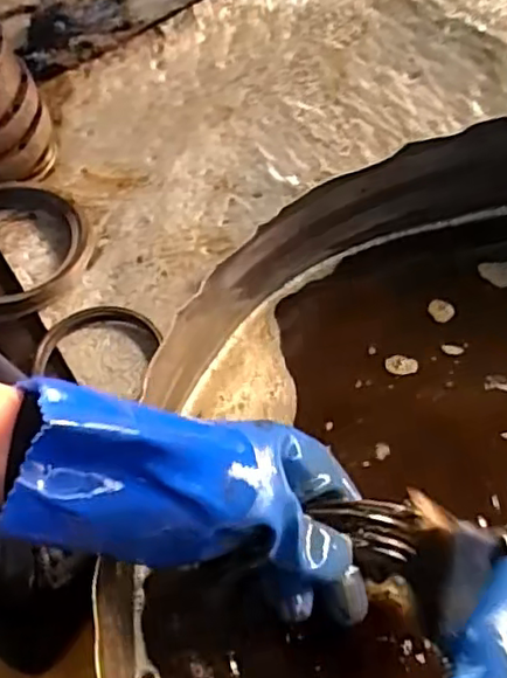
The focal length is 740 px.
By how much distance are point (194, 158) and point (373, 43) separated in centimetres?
36.2

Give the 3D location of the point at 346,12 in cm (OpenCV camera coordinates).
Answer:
(14.5, -51.4, 121.2)

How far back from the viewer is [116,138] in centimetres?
107.0

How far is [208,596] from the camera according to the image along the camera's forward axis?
445 mm

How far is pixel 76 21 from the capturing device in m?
1.169

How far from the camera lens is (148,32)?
114.4 cm

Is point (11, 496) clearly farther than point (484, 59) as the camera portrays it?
No

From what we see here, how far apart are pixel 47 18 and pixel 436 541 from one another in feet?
3.519

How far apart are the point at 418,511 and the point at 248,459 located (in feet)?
0.373

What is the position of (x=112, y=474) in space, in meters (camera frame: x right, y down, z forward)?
(-0.065, 0.063, 0.339)

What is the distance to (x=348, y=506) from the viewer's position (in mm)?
411

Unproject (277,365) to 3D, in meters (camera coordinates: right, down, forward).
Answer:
(0.017, 0.019, 0.529)

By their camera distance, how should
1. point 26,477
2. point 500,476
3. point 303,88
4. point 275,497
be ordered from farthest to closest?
1. point 303,88
2. point 500,476
3. point 275,497
4. point 26,477

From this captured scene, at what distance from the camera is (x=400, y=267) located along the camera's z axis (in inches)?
22.87

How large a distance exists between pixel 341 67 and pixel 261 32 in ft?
0.446

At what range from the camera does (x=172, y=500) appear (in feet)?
1.156

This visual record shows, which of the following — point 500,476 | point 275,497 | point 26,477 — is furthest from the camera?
point 500,476

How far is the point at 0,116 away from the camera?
37.50 inches

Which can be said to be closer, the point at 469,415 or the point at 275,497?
the point at 275,497

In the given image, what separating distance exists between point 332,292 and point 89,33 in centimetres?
80.1

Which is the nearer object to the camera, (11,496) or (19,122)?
(11,496)

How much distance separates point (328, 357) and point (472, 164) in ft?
0.563

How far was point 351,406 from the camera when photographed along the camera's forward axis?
513mm
